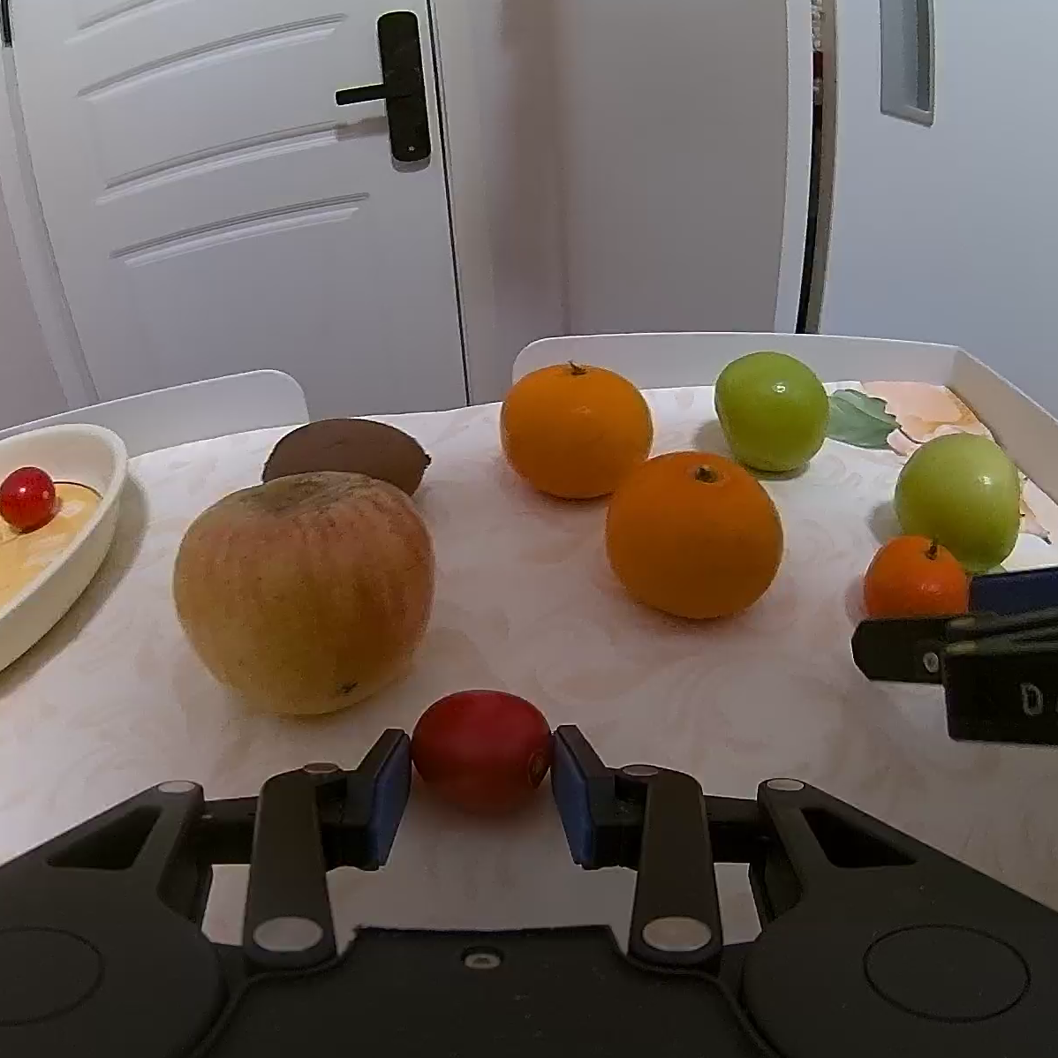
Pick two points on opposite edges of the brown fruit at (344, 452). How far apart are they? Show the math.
Real size ≈ 6.2 cm
Endpoints: (275, 445), (429, 461)
Size in the image = √((429 − 275)² + (461 − 445)²) = 155 px
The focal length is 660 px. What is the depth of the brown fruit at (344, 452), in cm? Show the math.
Distance from the camera = focal length × real size ÷ size in the image = 660 × 6.2 ÷ 155 = 26.4 cm
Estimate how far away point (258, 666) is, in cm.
15.5
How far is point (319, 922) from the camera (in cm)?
6.3
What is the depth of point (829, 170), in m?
0.298
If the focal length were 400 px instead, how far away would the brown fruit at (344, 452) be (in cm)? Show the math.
Distance from the camera = focal length × real size ÷ size in the image = 400 × 6.2 ÷ 155 = 16.0 cm
